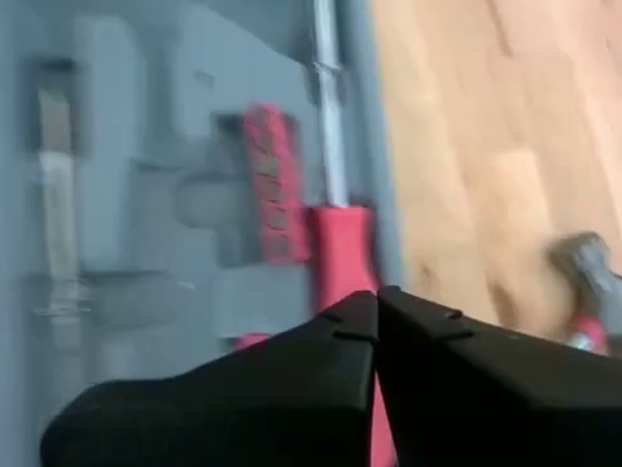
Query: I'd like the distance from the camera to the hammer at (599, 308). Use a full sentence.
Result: The estimated depth of the hammer at (599, 308) from the camera is 0.178 m.
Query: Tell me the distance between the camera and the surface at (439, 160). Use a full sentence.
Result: Relative to the camera, the surface at (439, 160) sits at a depth of 0.181 m.
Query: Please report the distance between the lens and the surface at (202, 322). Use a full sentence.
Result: From the lens, the surface at (202, 322) is about 0.137 m away.
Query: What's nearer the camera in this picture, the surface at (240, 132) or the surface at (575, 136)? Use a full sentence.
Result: Of the two, the surface at (240, 132) and the surface at (575, 136), the one nearest the camera is the surface at (240, 132).
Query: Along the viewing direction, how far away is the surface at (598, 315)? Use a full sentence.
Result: The surface at (598, 315) lies at roughly 0.177 m from the camera.
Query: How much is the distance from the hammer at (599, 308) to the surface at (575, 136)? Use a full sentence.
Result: The Euclidean distance from the hammer at (599, 308) to the surface at (575, 136) measures 0.086 m.
